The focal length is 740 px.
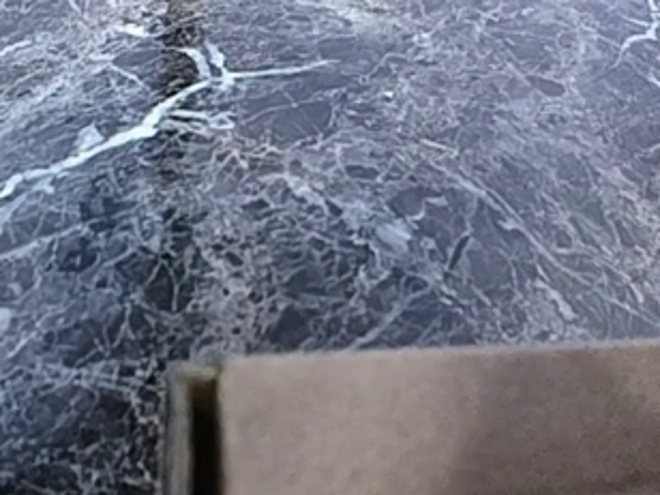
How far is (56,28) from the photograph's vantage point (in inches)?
10.39

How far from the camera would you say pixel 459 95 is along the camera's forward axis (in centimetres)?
27.6

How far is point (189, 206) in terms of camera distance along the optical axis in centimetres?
20.0

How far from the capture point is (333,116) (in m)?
0.25

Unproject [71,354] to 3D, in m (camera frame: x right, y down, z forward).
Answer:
(-0.058, 0.024, 0.157)

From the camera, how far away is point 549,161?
25.5cm

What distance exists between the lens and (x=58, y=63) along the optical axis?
9.64 inches

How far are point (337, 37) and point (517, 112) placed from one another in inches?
3.06

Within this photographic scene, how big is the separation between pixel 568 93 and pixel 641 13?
0.512 ft

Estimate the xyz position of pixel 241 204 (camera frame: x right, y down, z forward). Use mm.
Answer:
(-25, -12, 205)

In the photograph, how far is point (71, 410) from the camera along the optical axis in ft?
0.48

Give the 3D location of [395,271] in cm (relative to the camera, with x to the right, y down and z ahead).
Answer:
(1.8, 0.6, 19.7)

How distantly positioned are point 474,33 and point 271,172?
6.05 inches

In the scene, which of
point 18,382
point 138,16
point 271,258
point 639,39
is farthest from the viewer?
point 639,39

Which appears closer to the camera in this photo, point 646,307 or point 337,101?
point 646,307

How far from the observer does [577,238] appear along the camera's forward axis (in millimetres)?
225

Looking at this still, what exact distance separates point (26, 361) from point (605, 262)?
0.17 m

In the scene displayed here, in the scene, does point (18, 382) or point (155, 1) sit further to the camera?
point (155, 1)

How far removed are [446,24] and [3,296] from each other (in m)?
0.23

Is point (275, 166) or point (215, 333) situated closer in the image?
point (215, 333)

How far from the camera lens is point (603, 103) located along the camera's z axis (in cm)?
30.0

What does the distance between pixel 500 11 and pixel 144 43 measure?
18.2 centimetres

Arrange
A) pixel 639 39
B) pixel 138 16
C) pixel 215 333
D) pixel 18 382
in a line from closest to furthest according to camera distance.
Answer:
pixel 18 382, pixel 215 333, pixel 138 16, pixel 639 39
